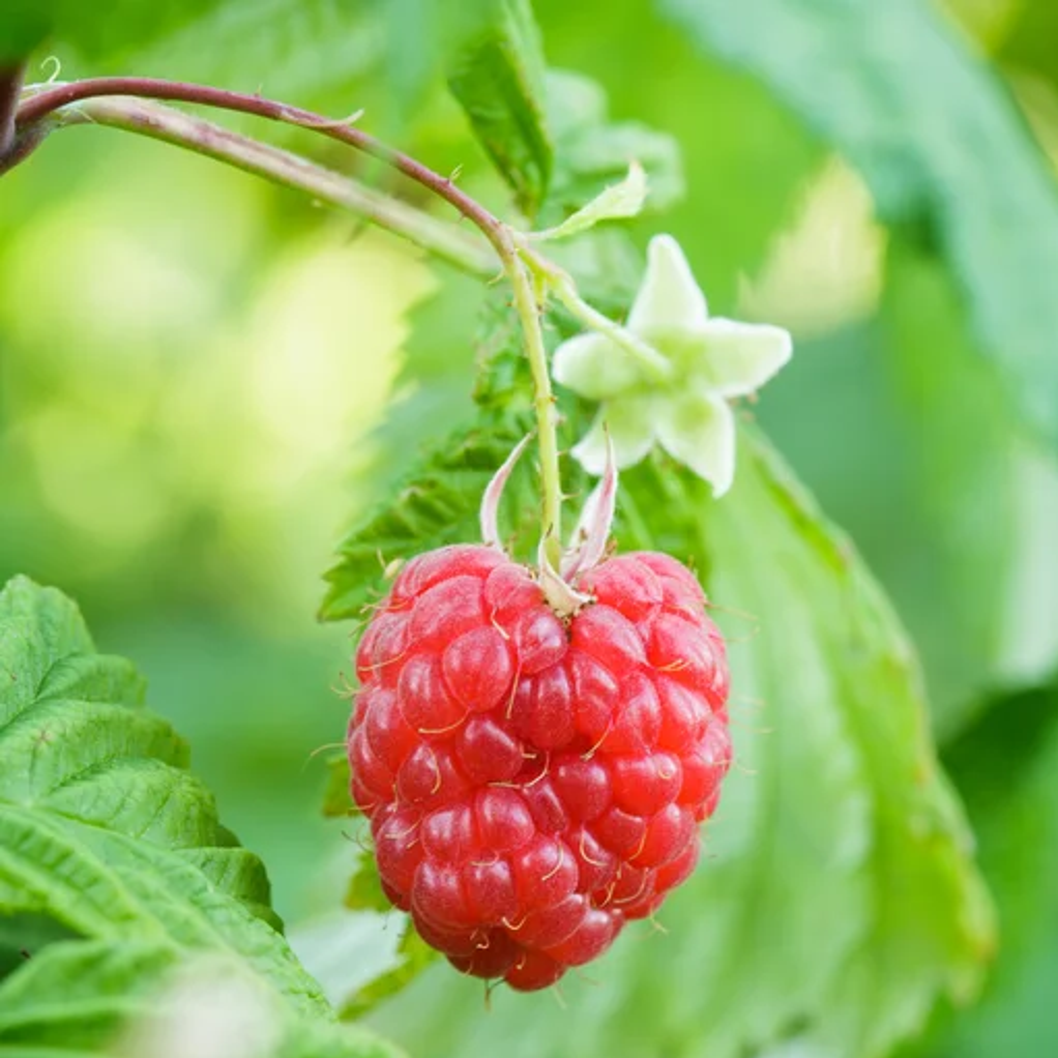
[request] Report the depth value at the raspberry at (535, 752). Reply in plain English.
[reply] Seen from the camera, the raspberry at (535, 752) lies at a depth of 14.1 cm.
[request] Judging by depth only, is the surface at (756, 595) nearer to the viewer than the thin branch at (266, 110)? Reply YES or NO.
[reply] NO.
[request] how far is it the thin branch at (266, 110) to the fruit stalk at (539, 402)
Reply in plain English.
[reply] Between the thin branch at (266, 110) and the fruit stalk at (539, 402), the distance is 2.0 cm.
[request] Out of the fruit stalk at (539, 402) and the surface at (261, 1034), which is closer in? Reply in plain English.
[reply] Of the fruit stalk at (539, 402) and the surface at (261, 1034), the camera is closer to the surface at (261, 1034).
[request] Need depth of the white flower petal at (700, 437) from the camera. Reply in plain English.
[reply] In camera coordinates, the white flower petal at (700, 437) has a depth of 15.6 cm.
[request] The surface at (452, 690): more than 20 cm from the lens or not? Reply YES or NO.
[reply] NO.
